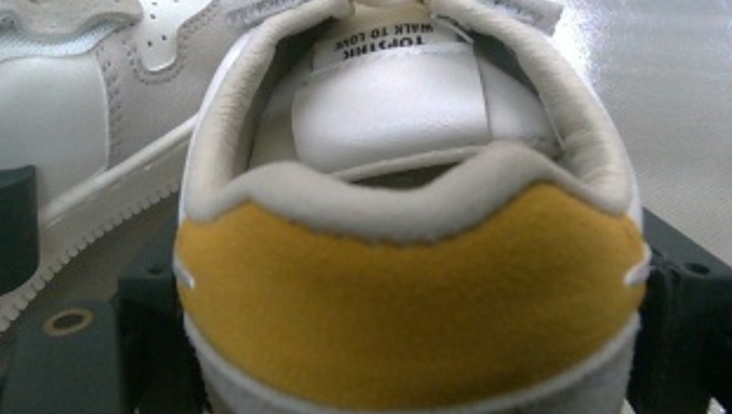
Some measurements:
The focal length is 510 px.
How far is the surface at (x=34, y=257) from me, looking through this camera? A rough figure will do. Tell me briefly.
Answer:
Relative to the camera, the surface at (x=34, y=257) sits at a depth of 0.10m.
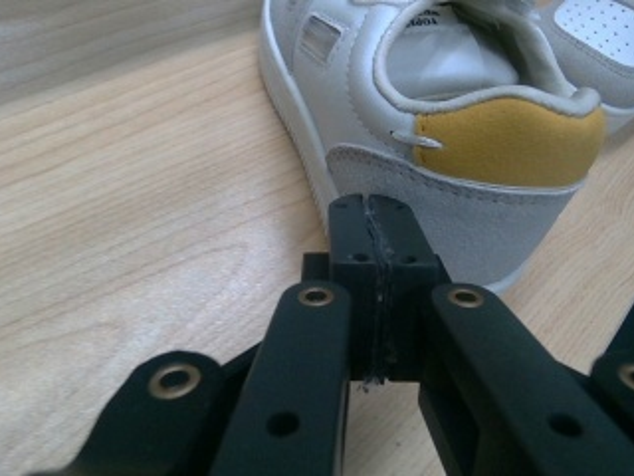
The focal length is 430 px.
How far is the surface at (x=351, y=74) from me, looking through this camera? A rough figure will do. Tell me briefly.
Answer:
Relative to the camera, the surface at (x=351, y=74) sits at a depth of 0.11m.
